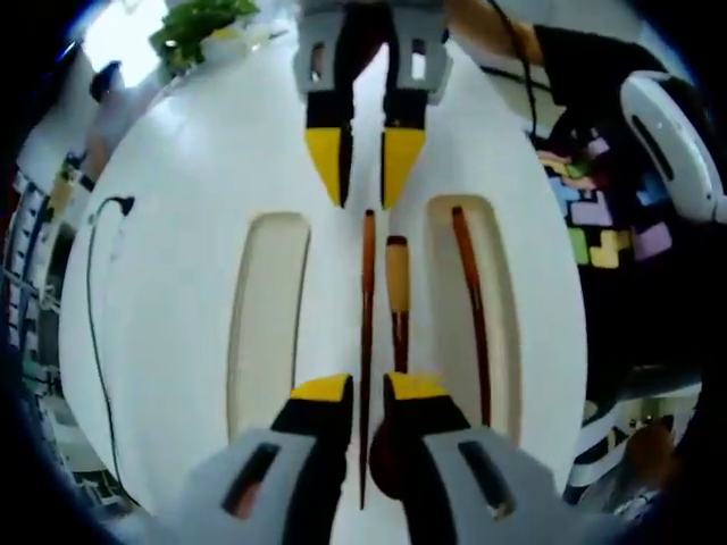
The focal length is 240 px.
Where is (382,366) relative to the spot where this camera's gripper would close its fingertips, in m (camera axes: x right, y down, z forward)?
(0.010, 0.012, 0.021)

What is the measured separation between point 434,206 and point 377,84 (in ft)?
0.726

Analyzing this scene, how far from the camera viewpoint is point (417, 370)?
14.2 centimetres

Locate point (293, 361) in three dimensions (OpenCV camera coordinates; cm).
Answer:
(-5.3, 6.4, 15.0)

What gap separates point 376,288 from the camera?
16.2 centimetres

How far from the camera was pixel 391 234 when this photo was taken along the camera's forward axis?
0.174 meters

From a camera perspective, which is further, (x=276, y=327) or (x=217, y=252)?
(x=217, y=252)

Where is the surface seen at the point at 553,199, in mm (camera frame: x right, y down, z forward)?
(180, -69, 174)

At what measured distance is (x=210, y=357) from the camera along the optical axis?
15.3 cm

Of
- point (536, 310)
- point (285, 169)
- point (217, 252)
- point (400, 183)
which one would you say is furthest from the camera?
point (285, 169)

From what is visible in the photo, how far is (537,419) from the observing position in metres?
0.118

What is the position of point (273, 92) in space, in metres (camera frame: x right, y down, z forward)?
(-0.153, -0.278, 0.273)

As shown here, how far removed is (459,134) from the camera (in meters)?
0.206

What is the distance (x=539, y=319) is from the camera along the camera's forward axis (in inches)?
5.63

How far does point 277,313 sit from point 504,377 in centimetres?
16.9

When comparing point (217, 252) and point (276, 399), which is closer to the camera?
point (276, 399)

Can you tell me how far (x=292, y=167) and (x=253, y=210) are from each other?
0.056 m

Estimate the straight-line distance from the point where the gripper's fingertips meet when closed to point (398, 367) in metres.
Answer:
0.028

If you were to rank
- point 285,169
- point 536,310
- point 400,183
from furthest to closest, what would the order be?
point 285,169 > point 536,310 > point 400,183

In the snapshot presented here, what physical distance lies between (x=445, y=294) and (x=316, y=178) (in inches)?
5.77

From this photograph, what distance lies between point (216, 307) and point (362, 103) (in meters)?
0.267

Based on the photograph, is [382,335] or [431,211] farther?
[431,211]

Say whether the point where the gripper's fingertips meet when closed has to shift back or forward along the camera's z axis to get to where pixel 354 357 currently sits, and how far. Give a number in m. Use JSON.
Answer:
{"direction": "forward", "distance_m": 0.024}

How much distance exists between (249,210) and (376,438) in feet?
0.694

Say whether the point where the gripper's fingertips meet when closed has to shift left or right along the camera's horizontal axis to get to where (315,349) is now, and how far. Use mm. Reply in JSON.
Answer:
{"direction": "left", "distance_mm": 35}

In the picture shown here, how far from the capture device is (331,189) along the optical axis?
129 millimetres

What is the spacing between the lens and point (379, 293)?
16.1 cm
